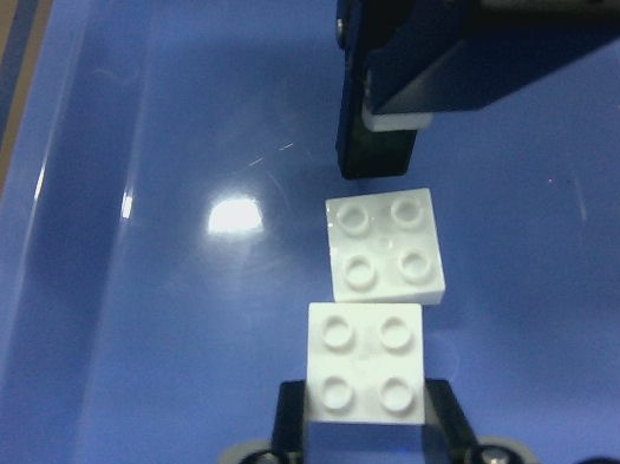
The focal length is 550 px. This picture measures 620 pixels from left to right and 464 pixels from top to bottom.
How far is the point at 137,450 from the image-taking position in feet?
0.554

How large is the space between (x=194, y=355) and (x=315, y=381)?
0.047m

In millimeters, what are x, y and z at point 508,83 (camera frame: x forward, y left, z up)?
(90, -34, 25)

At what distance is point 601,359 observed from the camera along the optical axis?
15.8cm

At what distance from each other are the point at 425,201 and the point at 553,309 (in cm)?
5.1

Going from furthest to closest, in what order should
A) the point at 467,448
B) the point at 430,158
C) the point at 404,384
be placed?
the point at 430,158
the point at 404,384
the point at 467,448

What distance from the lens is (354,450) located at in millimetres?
159

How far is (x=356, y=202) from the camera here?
0.163m

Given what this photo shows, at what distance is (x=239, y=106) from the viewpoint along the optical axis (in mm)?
204

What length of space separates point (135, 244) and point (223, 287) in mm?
36

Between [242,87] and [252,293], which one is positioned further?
[242,87]

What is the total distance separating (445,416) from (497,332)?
43 millimetres

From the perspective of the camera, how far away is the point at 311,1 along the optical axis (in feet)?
0.704

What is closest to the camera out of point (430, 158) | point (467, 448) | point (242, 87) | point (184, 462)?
point (467, 448)

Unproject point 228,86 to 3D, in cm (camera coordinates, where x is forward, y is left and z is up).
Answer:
(20.7, 3.1, 5.5)

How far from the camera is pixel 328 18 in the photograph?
21.1 centimetres

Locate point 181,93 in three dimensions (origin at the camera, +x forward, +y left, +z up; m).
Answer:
(0.209, 0.049, 0.053)

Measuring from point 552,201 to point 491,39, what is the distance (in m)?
0.119

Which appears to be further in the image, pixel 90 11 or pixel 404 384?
pixel 90 11

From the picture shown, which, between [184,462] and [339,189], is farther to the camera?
[339,189]

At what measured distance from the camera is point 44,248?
0.170m

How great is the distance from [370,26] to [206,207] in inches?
3.77

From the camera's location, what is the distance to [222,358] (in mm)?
174
